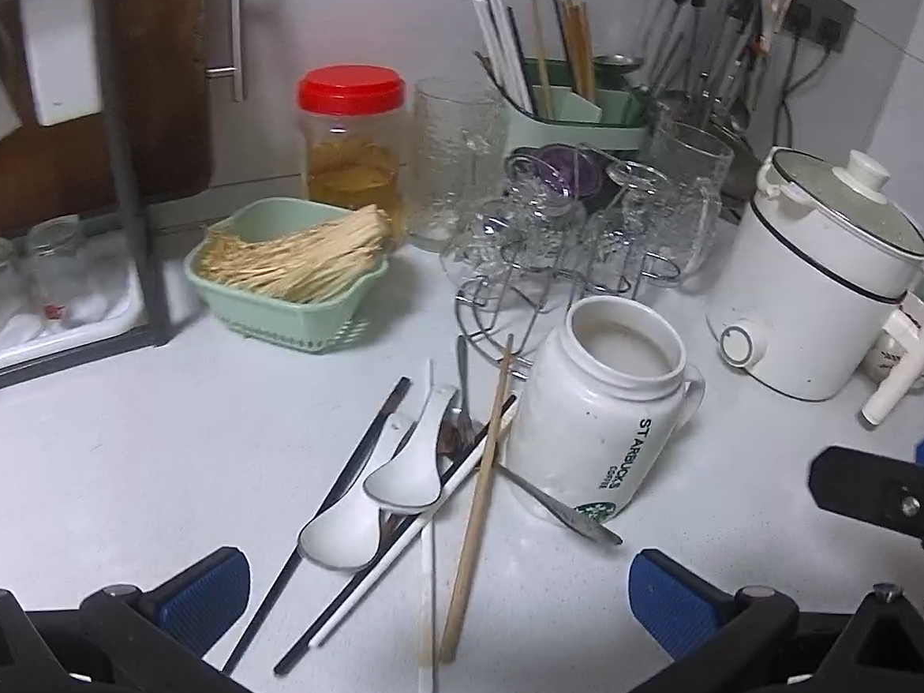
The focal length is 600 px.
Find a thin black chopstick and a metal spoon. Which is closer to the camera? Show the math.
Thin black chopstick: at (402, 389), depth ~ 42.4 cm
Metal spoon: at (563, 514), depth ~ 32.8 cm
Compare the depths: 32.8 < 42.4
Closer to the camera: metal spoon
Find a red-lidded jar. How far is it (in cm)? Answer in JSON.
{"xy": [349, 104], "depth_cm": 42.0}
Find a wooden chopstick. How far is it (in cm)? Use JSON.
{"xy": [480, 500], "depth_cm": 35.8}
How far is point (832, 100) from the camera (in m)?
0.70
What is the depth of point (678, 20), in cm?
50.1
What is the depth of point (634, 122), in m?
0.53
